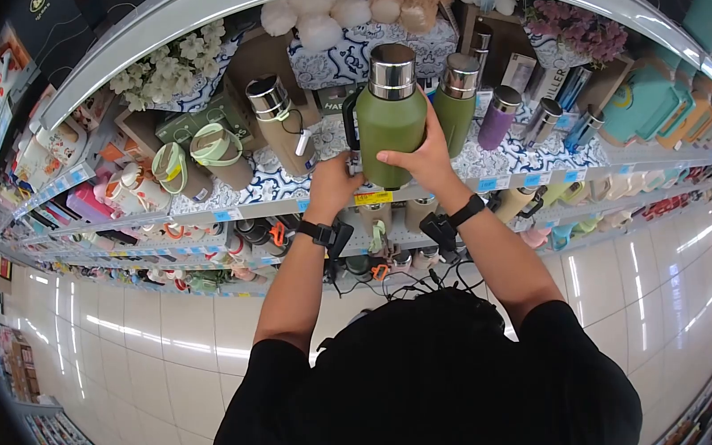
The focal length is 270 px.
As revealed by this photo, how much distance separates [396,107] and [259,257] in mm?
901

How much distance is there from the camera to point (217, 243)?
0.888m

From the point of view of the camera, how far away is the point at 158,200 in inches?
23.09

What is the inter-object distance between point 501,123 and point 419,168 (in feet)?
0.746

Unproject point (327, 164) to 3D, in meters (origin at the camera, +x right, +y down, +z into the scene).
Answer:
(-0.054, -0.107, 0.498)

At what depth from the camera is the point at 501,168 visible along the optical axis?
0.526 m

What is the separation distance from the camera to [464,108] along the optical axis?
412 millimetres

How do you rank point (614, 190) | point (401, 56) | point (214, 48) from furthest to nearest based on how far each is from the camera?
1. point (614, 190)
2. point (214, 48)
3. point (401, 56)

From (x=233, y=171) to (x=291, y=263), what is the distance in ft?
0.848

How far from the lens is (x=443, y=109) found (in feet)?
1.379

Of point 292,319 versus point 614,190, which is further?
point 614,190

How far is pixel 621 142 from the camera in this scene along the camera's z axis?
0.458m

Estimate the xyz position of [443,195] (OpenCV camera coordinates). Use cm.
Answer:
(13.5, -4.2, 40.9)

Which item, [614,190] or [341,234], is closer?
[341,234]

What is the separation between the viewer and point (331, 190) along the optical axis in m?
0.481

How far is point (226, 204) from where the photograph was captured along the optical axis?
1.924 feet

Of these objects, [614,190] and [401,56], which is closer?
[401,56]

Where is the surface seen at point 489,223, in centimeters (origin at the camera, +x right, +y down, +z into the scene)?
(20.6, 0.4, 39.1)

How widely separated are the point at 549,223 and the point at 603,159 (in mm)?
518

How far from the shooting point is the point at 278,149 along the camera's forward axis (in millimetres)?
486

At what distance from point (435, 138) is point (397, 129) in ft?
0.226

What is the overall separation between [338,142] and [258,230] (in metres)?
0.412

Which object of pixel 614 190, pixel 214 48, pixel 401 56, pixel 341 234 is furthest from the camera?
pixel 614 190
